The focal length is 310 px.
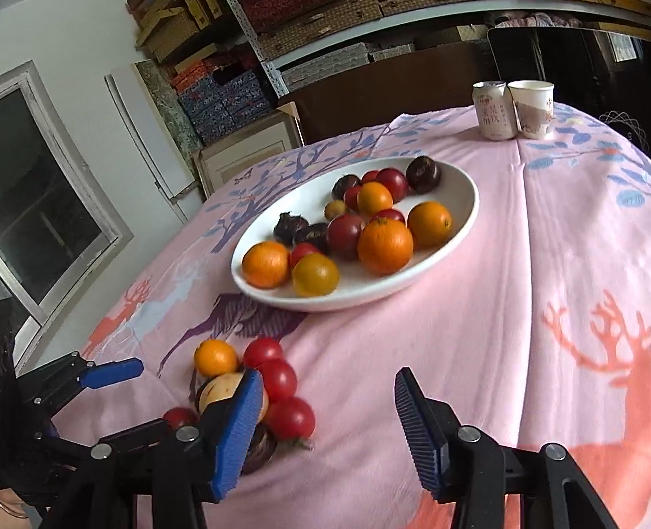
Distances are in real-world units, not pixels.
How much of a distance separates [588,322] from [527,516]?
15.0cm

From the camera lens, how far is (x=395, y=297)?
0.234 metres

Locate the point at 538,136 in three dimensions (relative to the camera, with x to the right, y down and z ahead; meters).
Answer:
(0.313, -0.202, 0.349)

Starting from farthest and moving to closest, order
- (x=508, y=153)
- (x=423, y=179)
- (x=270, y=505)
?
(x=508, y=153), (x=423, y=179), (x=270, y=505)

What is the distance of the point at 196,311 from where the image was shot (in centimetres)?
34.7

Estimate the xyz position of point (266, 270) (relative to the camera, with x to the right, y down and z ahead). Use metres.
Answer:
(-0.053, 0.005, 0.272)

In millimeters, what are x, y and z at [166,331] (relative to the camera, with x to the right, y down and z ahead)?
(-199, 79, 340)

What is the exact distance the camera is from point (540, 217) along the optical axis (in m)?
0.231

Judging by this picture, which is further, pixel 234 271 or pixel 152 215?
pixel 152 215

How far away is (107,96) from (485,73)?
5.614 feet

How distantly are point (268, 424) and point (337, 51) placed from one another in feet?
4.506

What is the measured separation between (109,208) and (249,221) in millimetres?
1173

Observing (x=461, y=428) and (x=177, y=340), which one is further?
(x=177, y=340)

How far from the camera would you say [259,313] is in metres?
0.292

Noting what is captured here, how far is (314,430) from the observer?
0.171 meters

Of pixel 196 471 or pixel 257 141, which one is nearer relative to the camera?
pixel 196 471

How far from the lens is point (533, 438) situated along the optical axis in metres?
0.110

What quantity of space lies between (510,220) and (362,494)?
10.00 inches

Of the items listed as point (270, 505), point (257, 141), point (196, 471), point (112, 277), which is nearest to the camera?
point (196, 471)

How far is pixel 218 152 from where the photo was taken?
1464 millimetres

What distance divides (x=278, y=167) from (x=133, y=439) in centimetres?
63.6

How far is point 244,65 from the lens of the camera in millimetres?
1347

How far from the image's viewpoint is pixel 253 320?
287 mm
